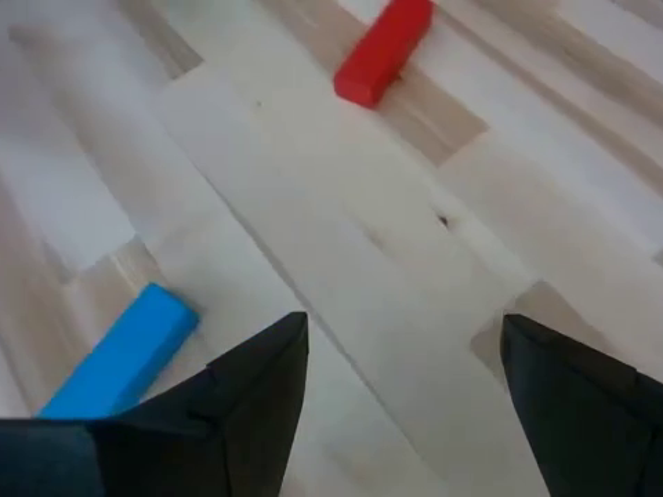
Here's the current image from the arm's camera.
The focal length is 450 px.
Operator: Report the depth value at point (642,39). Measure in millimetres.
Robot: 241mm from the camera.
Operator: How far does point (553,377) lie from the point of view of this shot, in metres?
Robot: 0.077m or so.
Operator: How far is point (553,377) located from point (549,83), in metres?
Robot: That's roughly 0.212m.
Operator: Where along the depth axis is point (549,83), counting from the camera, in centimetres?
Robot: 23.8cm, roughly.
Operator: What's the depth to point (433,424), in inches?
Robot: It's about 7.0in away.
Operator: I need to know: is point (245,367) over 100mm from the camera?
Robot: no
